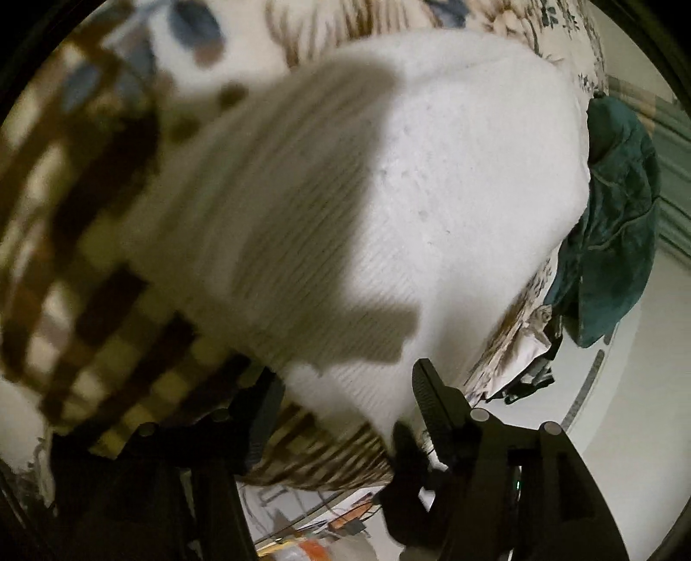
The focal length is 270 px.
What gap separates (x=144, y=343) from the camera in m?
0.071

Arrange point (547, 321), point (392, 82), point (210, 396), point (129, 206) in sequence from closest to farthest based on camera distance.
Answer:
point (129, 206)
point (392, 82)
point (210, 396)
point (547, 321)

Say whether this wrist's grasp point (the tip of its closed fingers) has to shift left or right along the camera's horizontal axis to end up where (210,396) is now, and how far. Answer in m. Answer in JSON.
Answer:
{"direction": "left", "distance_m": 0.058}

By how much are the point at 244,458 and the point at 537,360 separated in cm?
75.0

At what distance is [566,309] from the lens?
66.3 cm

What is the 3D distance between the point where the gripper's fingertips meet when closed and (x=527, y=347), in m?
0.595

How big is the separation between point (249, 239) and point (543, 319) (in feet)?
2.475

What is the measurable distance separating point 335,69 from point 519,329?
2.220 feet

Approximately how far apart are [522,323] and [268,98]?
2.271 ft

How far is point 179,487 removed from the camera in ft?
0.163

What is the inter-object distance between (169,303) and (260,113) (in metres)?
0.065

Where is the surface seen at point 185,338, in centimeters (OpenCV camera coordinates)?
(-5.6, 1.5, 8.1)

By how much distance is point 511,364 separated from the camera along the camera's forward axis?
1.801 ft

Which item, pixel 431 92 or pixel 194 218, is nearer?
pixel 194 218

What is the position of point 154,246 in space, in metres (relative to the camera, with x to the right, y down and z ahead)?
(-0.056, -0.014, 0.062)

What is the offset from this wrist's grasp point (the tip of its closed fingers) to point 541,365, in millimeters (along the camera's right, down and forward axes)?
(542, 160, 439)

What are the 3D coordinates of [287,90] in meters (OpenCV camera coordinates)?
(-0.018, -0.063, 0.062)

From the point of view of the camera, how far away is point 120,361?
0.067 m

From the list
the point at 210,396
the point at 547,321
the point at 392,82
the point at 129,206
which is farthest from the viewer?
the point at 547,321

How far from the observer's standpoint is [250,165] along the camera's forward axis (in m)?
0.069

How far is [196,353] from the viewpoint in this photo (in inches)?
3.39

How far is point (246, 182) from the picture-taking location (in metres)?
0.071

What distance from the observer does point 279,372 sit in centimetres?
11.1

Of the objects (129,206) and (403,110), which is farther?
(403,110)

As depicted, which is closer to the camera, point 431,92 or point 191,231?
point 191,231

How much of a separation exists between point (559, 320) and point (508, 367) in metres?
0.261

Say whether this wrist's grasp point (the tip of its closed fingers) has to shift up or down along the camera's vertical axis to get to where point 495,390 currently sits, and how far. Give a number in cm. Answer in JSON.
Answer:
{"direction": "down", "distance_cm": 21.9}
